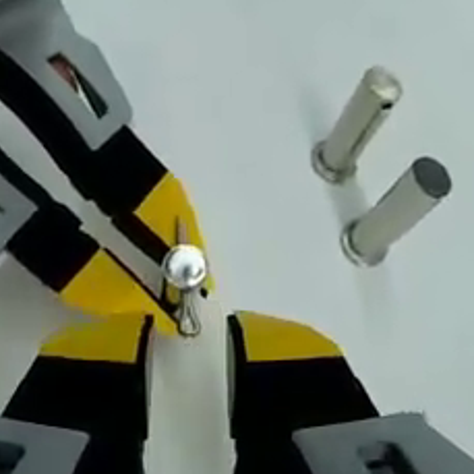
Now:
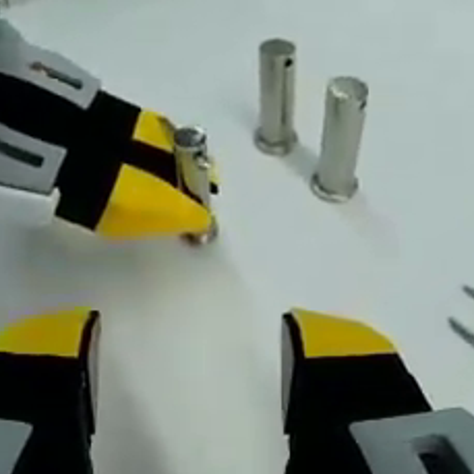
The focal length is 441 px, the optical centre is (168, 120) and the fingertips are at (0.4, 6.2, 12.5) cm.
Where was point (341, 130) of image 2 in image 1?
[405, 204]
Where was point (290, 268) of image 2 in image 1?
[278, 298]
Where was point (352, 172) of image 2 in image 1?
[388, 244]
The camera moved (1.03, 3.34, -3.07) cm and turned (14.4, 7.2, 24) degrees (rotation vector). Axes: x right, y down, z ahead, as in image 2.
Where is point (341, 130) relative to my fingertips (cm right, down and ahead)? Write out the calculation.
In image 1: (405, 204)
Lens distortion: noticeable, but triangulation still works here
Without the rotation = (405, 204) rotated by (-14.4, -7.2, -24) degrees = (385, 219)
Parallax in y = 219 − 130 = 89 px
Pixels from centre = 219 − 120 = 99 px
Depth = (focal length × move down − pixels from centre × move ahead) ÷ parallax = (441 × 3.34 − 99 × (-3.07)) ÷ 89 = (1472.94 − (-303.93)) ÷ 89 = 1776.87 ÷ 89 = 20.0 cm
Right of the camera ≈ 8.3 cm
Down from the camera ≈ 0.5 cm
Offset = (right, down, depth) − fingertips = (8.3, 0.5, 20.0) − (0.4, 6.2, 12.5) = (7.9, -5.7, 7.5) cm
If I closed now, would that point be between the fingertips? no
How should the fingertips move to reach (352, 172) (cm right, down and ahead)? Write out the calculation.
In image 1: (388, 244)
Lens distortion: noticeable, but triangulation still works here
Without the rotation = (388, 244) rotated by (-14.4, -7.2, -24) degrees = (392, 264)
Parallax in y = 264 − 172 = 92 px
Pixels from centre = 264 − 120 = 144 px
Depth = (focal length × move down − pixels from centre × move ahead) ÷ parallax = (441 × 3.34 − 144 × (-3.07)) ÷ 92 = (1472.94 − (-442.08)) ÷ 92 = 1915.02 ÷ 92 = 20.8 cm
Right of the camera ≈ 9.3 cm
Down from the camera ≈ 2.6 cm
Offset = (right, down, depth) − fingertips = (9.3, 2.6, 20.8) − (0.4, 6.2, 12.5) = (8.9, -3.6, 8.3) cm
If I closed now, would that point be between the fingertips? no
